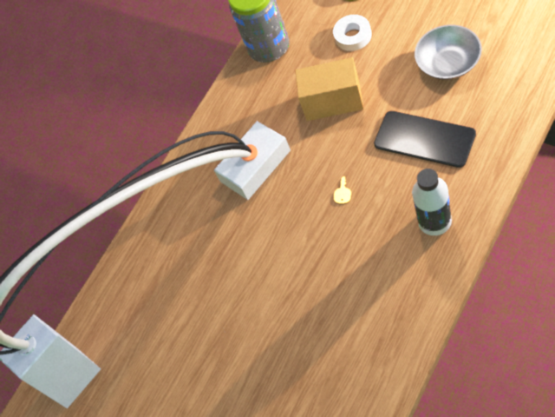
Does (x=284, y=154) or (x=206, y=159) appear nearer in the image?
(x=206, y=159)

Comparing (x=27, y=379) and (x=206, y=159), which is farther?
(x=206, y=159)

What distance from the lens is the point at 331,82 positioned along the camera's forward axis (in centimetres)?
145.8

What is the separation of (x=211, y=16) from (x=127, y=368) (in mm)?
1789

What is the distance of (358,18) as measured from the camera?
1.573 meters

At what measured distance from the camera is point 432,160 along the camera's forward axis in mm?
1420

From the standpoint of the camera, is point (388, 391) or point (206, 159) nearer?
point (388, 391)

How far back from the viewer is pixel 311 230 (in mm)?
1419

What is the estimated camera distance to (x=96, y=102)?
287.6cm

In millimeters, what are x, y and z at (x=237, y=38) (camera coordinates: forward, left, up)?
(2866, 130, 545)

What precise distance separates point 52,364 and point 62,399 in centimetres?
9.0

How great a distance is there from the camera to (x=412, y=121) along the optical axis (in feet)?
4.794

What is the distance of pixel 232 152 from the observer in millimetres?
1416

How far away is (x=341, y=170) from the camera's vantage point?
4.783 feet

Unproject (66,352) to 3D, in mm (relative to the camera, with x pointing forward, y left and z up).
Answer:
(1294, 307, -208)

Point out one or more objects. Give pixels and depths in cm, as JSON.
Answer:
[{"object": "key", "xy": [342, 194], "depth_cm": 143.3}, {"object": "bowl", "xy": [447, 51], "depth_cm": 151.4}]

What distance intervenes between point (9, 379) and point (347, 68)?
4.933ft

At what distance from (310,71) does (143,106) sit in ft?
4.701
